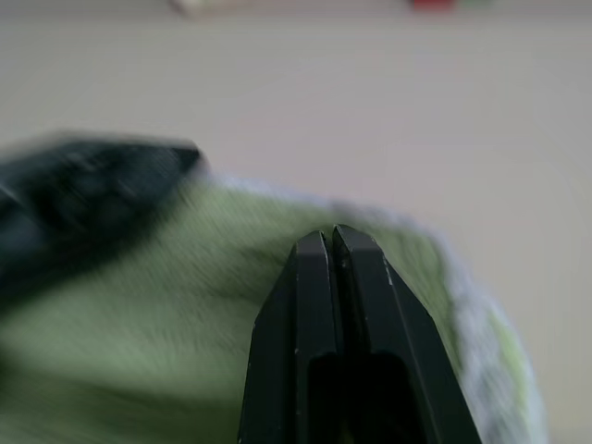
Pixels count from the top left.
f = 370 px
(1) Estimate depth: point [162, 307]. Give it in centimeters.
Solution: Maybe 9.7 centimeters.
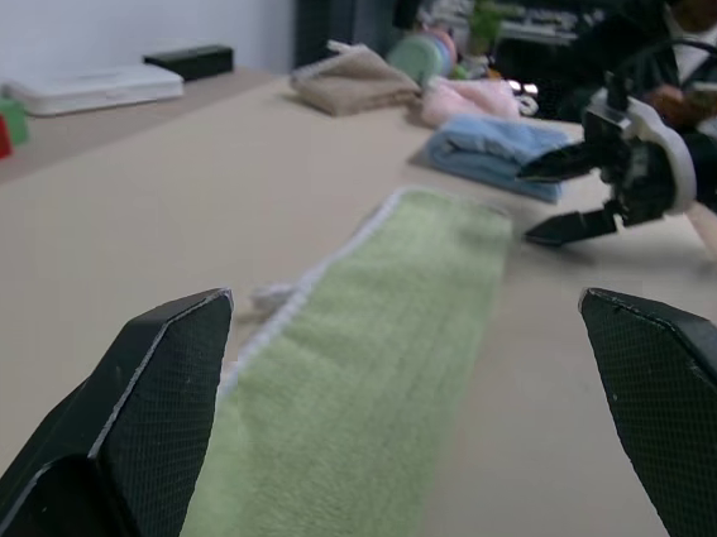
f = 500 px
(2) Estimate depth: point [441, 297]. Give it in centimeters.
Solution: Maybe 32.1 centimeters.
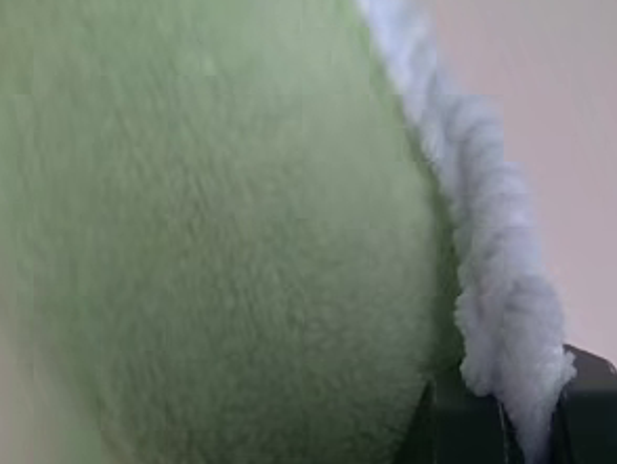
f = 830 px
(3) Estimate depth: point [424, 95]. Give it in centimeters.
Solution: Maybe 11.5 centimeters.
